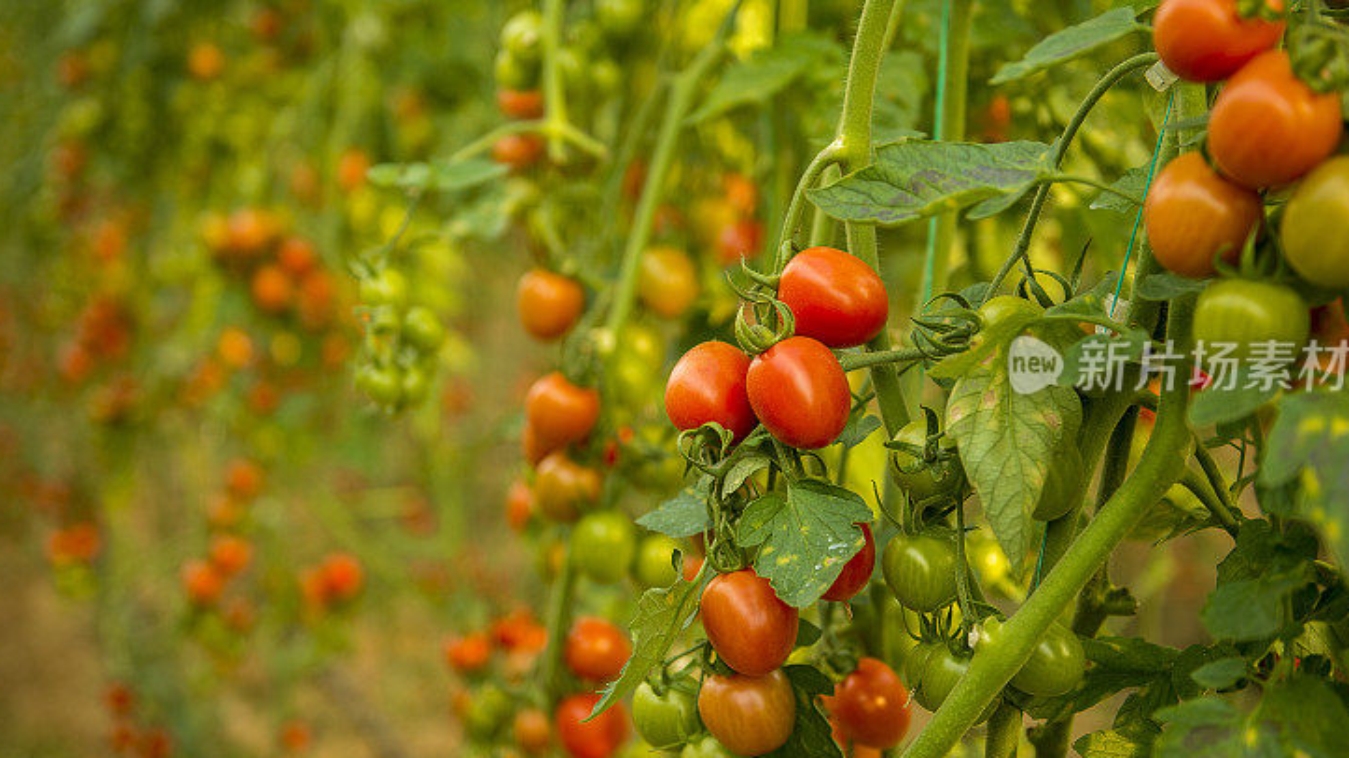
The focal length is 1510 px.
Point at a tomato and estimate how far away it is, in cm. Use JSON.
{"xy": [1271, 124], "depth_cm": 38.1}
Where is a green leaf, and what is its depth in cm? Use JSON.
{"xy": [931, 180], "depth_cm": 45.2}
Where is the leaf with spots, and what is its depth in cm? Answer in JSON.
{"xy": [1006, 447], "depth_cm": 43.8}
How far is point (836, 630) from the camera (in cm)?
57.0
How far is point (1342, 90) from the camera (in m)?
0.38
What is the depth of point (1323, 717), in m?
0.42
